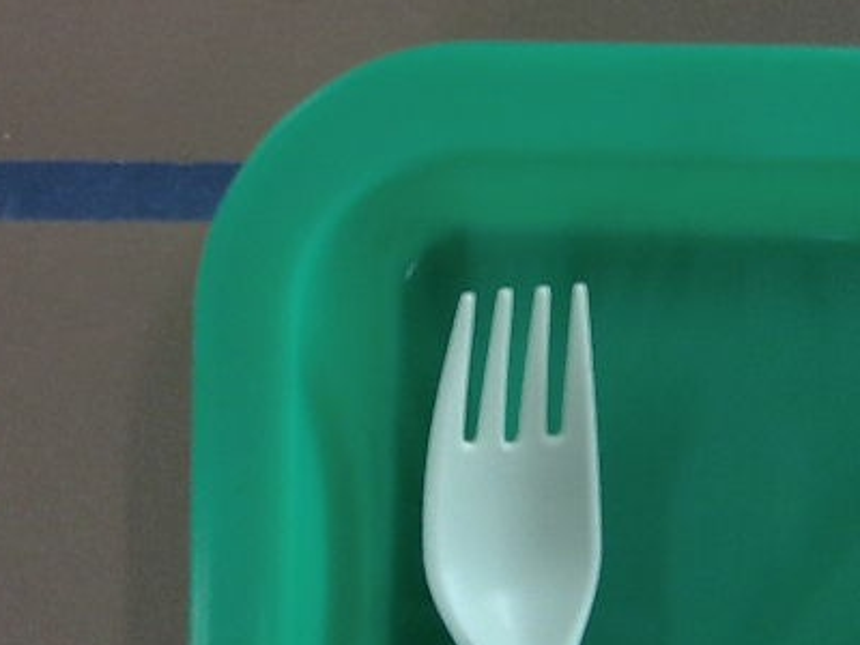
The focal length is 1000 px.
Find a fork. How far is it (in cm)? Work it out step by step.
Position in the image: (517, 493)
Edges: (424, 537), (600, 537)
Size in pixels = 600 - 424 = 176 px
True size ≈ 2.6 cm
Depth = focal length * true size / size in pixels = 1000 * 2.6 / 176 = 14.8 cm
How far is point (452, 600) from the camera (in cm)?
14.3
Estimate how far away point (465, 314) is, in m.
0.16
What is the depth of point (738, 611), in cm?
16.1
